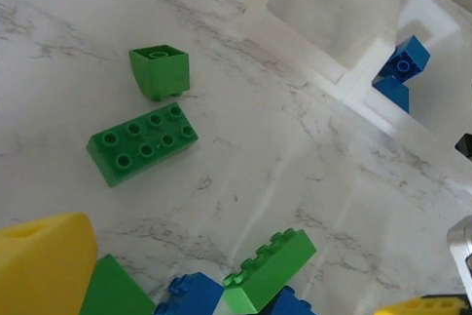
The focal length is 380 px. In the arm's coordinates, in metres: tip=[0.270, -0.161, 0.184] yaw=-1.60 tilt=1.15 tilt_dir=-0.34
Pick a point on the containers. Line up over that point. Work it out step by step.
Containers: pixel (334, 0)
Going straight down, the gripper lands at: (129, 287)
Error right in the picture ≈ 0.179 m
Error up in the picture ≈ 0.341 m
Picture right, in the arm's axes = (cos(yaw), sin(yaw)) = (cos(-1.60), sin(-1.60)) = (-0.029, -1.000)
Picture up, in the arm's axes = (-sin(yaw), cos(yaw)) = (1.000, -0.029)
Move = error right × picture right + error up × picture up = 0.179 × (-0.029, -1.000) + 0.341 × (1.000, -0.029) = (0.336, -0.189) m
Target = tip + move = (0.270, -0.161) + (0.336, -0.189) = (0.606, -0.350) m
Distance to move = √(0.336² + (-0.189)²) = 0.386 m
Lined up before moving (within 0.02 m)? 0.386 ≥ 0.02, so no
